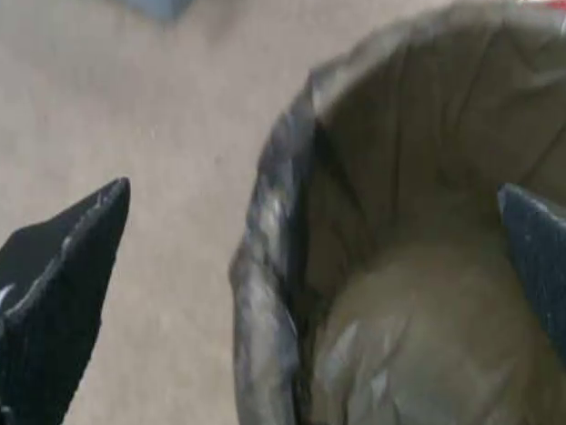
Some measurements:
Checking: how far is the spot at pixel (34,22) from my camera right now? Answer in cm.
~53.7 cm
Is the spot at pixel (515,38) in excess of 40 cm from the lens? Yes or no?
no
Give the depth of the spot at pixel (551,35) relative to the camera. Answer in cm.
~21.4 cm
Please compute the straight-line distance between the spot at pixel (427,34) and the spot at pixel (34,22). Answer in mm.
~511 mm
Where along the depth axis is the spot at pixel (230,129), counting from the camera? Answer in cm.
~49.0 cm
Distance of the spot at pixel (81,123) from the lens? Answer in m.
~0.483 m
